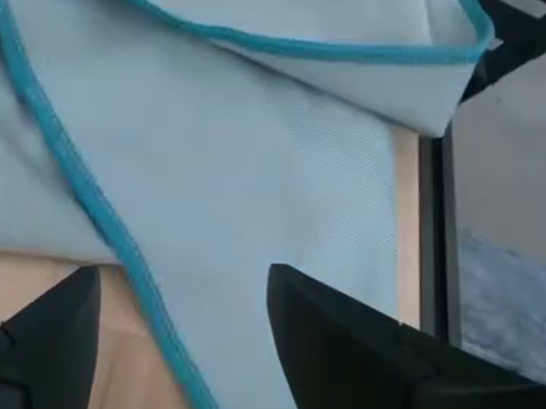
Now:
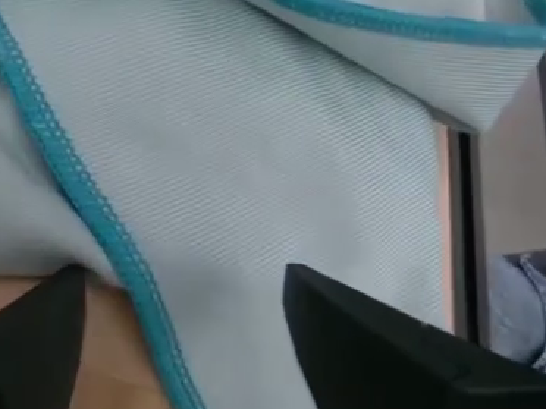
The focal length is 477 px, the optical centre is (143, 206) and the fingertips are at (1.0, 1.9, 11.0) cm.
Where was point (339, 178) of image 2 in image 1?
[303, 184]
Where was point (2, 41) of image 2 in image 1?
[32, 89]
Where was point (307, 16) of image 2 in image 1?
[269, 54]
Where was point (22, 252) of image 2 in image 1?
[48, 240]
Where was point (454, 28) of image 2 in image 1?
[397, 53]
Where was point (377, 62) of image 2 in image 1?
[332, 85]
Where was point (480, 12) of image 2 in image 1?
[425, 35]
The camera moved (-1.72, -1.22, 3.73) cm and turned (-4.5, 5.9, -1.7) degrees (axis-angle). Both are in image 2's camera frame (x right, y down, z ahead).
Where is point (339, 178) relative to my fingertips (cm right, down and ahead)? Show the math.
In image 1: (303, 184)
Lens distortion: small
Without the rotation = (303, 184) rotated by (4.5, -5.9, 1.7) degrees = (252, 151)
Disparity in x = 252 - 339 = -87 px
Pixels from centre = 252 - 143 = 109 px
Depth = (focal length · move right - pixels from centre · move ahead) / disparity = (477 · (-1.72) - 109 · 3.73) / (-87) = (-820.44 - 406.57) / (-87) = -1227.01 / (-87) = 14.1 cm
Right of the camera = (x - centre x) · depth / focal length = (339 - 143) · 14.1 / 477 = 5.8 cm
Down from the camera = (y - centre y) · depth / focal length = (178 - 206) · 14.1 / 477 = -0.8 cm
Offset = (right, down, depth) - fingertips = (5.8, -0.8, 14.1) - (1.0, 1.9, 11.0) = (4.8, -2.7, 3.1) cm
If I closed now, would that point be between the fingertips? no
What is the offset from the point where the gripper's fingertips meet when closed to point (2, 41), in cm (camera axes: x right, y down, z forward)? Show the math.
In image 1: (32, 89)
Lens distortion: small
Without the rotation = (32, 89) rotated by (4.5, -5.9, 1.7) degrees = (-20, 40)
Disparity in x = -20 - 2 = -22 px
Pixels from centre = -20 - 143 = -163 px
Depth = (focal length · move right - pixels from centre · move ahead) / disparity = (477 · (-1.72) - (-163) · 3.73) / (-22) = (-820.44 - (-607.99)) / (-22) = -212.45 / (-22) = 9.7 cm
Right of the camera = (x - centre x) · depth / focal length = (2 - 143) · 9.7 / 477 = -2.9 cm
Down from the camera = (y - centre y) · depth / focal length = (41 - 206) · 9.7 / 477 = -3.4 cm
Offset = (right, down, depth) - fingertips = (-2.9, -3.4, 9.7) - (1.0, 1.9, 11.0) = (-3.9, -5.3, -1.3) cm
If I closed now, would that point be between the fingertips? no
